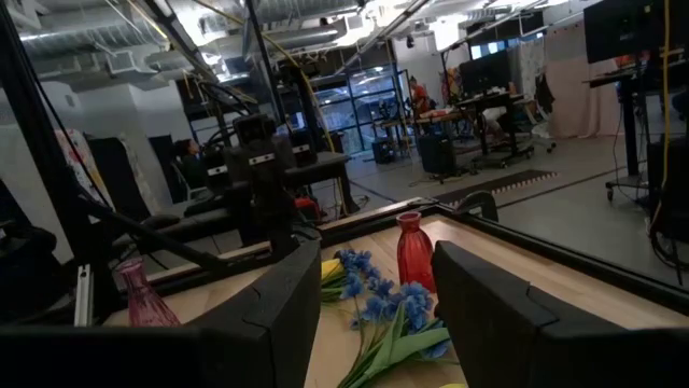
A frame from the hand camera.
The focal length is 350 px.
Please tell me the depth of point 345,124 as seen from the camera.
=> The camera is separated from point 345,124 by 5.82 metres.
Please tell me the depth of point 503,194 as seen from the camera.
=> The camera is separated from point 503,194 by 3.38 metres.
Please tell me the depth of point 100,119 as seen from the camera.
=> The camera is separated from point 100,119 by 4.83 metres.
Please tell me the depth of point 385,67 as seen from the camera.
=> The camera is separated from point 385,67 by 5.75 metres.
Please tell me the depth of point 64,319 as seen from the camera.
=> The camera is separated from point 64,319 by 0.67 metres.
